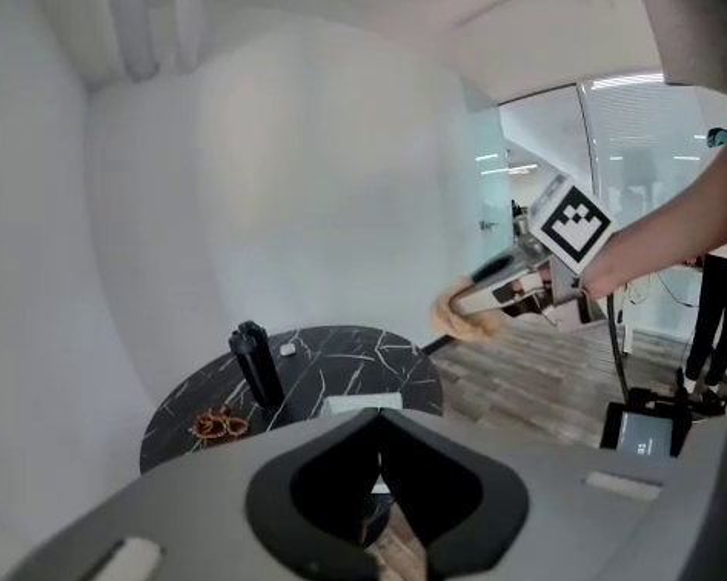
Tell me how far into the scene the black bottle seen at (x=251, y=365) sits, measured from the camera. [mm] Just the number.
464
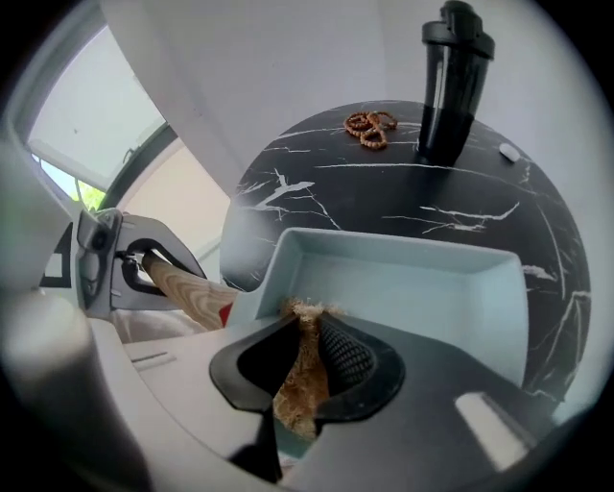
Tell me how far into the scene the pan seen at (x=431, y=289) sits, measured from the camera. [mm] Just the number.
94
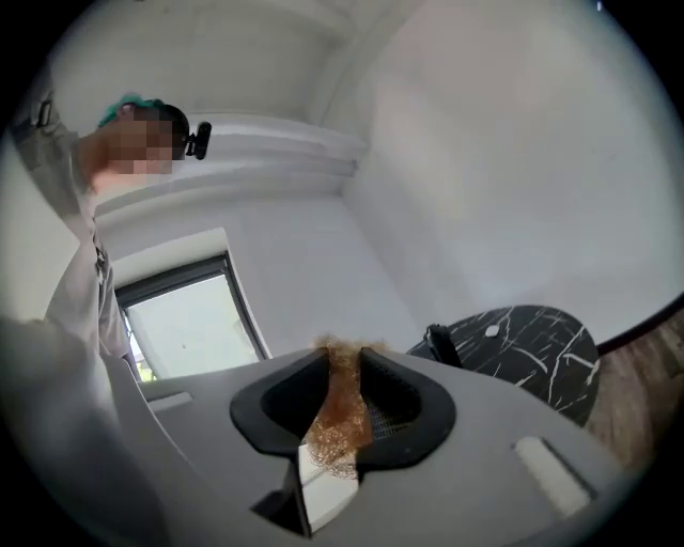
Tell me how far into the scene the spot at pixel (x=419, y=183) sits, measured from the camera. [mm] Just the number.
914
